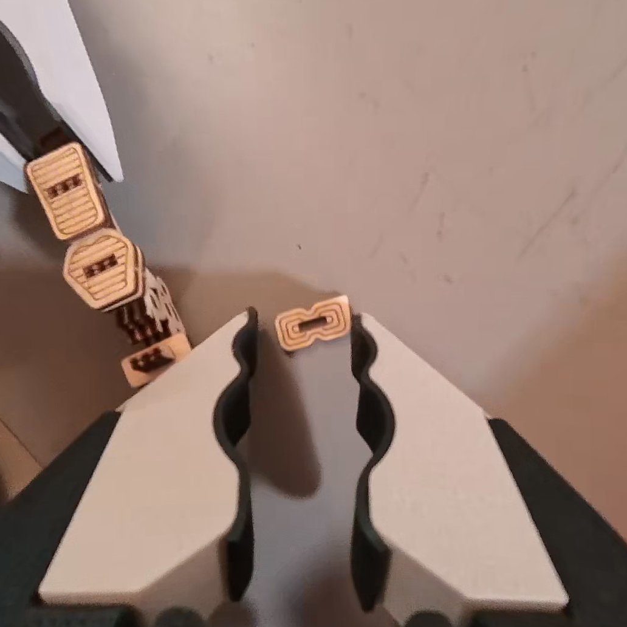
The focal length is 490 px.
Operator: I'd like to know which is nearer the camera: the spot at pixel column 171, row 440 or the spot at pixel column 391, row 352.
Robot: The spot at pixel column 171, row 440
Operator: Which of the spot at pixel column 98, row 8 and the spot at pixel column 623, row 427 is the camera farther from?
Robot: The spot at pixel column 98, row 8
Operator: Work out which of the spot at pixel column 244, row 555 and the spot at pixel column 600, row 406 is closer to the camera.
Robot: The spot at pixel column 244, row 555
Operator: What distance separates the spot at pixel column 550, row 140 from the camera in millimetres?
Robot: 162 mm
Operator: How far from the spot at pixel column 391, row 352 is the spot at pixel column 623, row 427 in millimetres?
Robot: 89 mm
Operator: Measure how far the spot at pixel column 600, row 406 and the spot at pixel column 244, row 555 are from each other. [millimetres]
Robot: 126 mm
